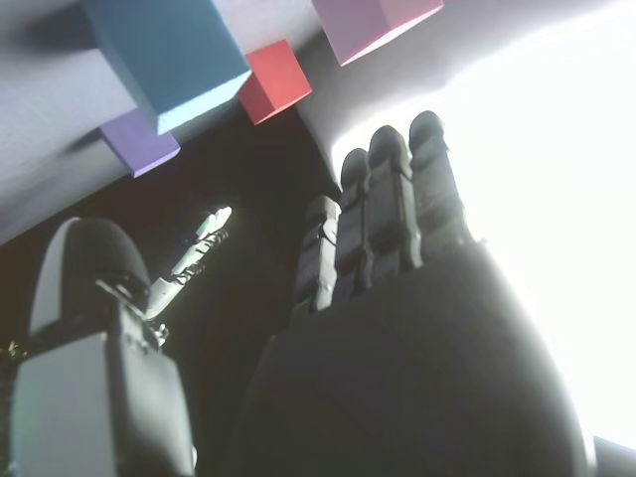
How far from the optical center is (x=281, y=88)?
399mm

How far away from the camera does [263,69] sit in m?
0.38

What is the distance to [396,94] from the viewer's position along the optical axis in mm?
506

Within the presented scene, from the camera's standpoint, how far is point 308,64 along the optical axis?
0.58 metres

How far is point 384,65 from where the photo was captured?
1.618ft

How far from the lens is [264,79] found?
38.2 centimetres

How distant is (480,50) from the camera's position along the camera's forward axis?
39.7cm

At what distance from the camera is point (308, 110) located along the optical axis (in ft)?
2.11

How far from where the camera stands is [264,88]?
382 mm
